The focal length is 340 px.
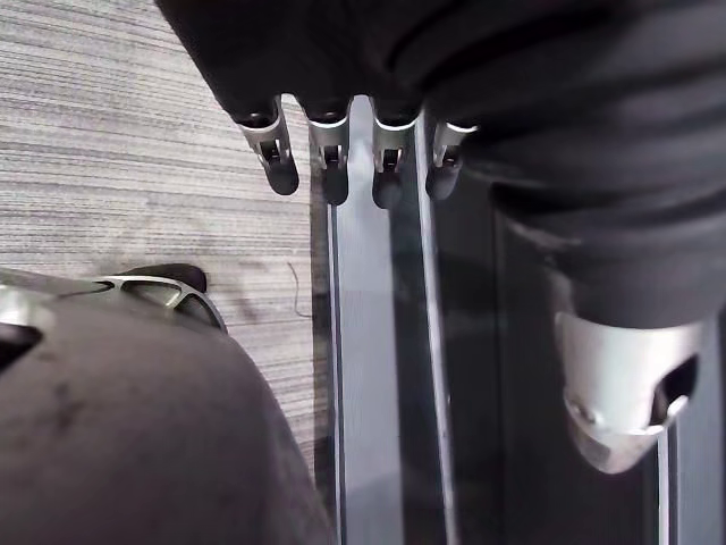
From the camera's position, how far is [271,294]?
0.61 m

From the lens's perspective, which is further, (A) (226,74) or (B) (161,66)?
(B) (161,66)

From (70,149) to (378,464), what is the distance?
0.65 m

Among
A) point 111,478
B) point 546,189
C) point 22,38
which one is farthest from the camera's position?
point 22,38

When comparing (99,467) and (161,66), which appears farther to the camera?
(161,66)

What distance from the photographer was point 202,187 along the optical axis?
0.56m

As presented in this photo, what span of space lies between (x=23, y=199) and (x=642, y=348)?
0.67 metres

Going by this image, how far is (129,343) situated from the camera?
15.8cm

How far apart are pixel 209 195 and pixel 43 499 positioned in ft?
1.79

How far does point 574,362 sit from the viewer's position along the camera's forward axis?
9.0cm

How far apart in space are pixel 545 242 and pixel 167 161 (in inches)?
24.15

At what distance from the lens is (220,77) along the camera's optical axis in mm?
79

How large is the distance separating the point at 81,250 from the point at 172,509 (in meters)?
0.53

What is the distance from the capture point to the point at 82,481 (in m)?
0.10

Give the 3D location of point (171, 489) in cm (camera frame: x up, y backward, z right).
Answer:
(-6.6, -11.0, -6.4)

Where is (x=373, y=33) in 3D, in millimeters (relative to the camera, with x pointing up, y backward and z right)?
(44, -61, 0)

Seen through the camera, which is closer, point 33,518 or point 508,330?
point 33,518

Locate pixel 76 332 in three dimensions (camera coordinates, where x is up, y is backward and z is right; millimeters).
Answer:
(-22, -154, -133)

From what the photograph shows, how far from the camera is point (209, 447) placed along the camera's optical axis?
128 millimetres

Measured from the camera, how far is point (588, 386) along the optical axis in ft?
0.30

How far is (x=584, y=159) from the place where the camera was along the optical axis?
5.8 cm

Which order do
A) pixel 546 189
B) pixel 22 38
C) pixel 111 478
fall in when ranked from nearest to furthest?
pixel 546 189 < pixel 111 478 < pixel 22 38
